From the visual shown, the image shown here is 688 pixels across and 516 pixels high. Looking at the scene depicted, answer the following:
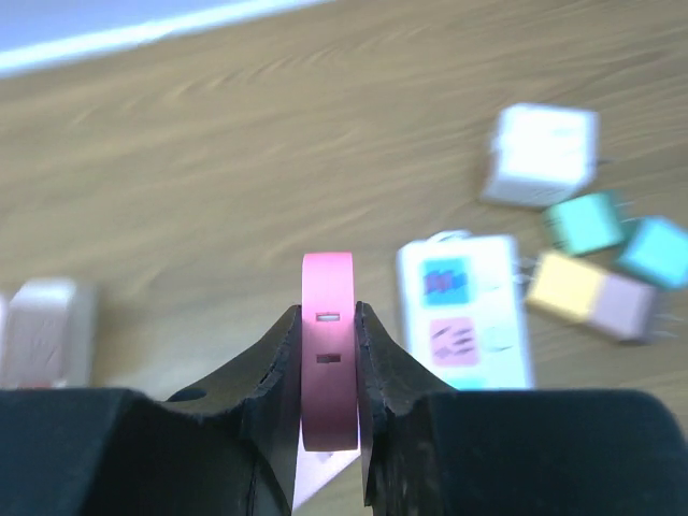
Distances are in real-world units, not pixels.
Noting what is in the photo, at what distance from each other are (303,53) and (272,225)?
0.168 metres

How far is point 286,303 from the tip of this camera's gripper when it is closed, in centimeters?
19.0

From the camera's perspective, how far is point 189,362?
327 millimetres

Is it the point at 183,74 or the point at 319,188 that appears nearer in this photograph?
the point at 319,188

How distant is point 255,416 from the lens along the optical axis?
6.5 centimetres

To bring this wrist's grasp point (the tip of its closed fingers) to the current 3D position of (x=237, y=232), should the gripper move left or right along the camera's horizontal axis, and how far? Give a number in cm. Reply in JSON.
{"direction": "left", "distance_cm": 8.5}

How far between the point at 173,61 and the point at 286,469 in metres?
0.408

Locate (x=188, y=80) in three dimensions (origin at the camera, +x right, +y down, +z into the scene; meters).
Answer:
(-0.145, -0.167, 0.389)

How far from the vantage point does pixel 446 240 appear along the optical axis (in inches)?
13.32

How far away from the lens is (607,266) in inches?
12.85

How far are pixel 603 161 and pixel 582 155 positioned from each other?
0.076 m

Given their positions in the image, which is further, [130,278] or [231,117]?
[231,117]

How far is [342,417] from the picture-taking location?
121mm

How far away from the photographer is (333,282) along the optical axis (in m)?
0.135

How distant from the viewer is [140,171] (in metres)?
0.369

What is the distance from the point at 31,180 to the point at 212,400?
406mm

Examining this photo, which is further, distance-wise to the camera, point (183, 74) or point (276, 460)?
point (183, 74)

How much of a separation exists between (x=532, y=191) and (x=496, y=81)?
5.13 inches

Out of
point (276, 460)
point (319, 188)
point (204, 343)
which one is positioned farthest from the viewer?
point (319, 188)

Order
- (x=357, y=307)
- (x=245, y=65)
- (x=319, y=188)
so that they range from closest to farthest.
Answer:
(x=357, y=307), (x=319, y=188), (x=245, y=65)

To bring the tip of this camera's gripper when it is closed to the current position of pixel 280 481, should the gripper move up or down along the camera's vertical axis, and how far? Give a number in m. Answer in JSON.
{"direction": "down", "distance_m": 0.026}

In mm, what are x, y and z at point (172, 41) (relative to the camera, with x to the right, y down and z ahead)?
(-165, -209, 400)

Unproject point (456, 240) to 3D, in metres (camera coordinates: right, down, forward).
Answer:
(0.080, -0.015, 0.310)

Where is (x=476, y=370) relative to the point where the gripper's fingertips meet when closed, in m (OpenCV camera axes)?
(0.093, 0.054, 0.137)

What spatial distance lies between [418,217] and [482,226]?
0.168 feet

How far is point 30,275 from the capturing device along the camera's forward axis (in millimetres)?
350

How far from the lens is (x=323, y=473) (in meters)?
0.269
